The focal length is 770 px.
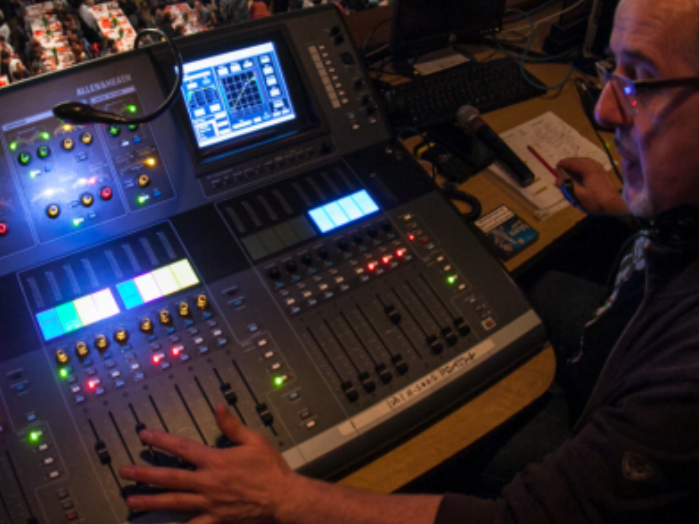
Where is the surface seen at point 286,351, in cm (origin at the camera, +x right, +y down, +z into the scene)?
(-14, 19, 172)

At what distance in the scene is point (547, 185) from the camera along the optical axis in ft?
7.96

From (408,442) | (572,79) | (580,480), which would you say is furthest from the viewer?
(572,79)

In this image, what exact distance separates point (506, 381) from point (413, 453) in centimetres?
30

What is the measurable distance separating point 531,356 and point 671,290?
0.40 metres

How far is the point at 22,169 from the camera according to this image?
5.94 ft

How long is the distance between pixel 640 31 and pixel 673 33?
0.05 metres

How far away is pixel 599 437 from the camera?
1.46 m

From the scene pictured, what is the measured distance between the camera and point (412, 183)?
211cm

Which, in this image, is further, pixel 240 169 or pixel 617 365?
pixel 240 169

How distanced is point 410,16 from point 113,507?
1990 mm

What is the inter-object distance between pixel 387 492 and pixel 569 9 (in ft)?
7.57

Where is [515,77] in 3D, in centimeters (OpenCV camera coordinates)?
(58, -67, 283)

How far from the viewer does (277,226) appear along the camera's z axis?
6.38 ft

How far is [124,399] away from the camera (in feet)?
5.20

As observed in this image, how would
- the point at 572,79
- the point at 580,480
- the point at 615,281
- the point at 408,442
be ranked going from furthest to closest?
the point at 572,79 > the point at 615,281 > the point at 408,442 > the point at 580,480

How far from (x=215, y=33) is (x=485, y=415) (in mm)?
1203

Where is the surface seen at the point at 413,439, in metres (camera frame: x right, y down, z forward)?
(0.13, 0.38, 1.75)

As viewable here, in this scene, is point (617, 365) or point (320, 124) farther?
point (320, 124)

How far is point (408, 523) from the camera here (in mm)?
1492

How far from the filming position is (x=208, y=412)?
1604mm

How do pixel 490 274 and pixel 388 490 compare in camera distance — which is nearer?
pixel 388 490

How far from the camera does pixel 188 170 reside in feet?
6.50
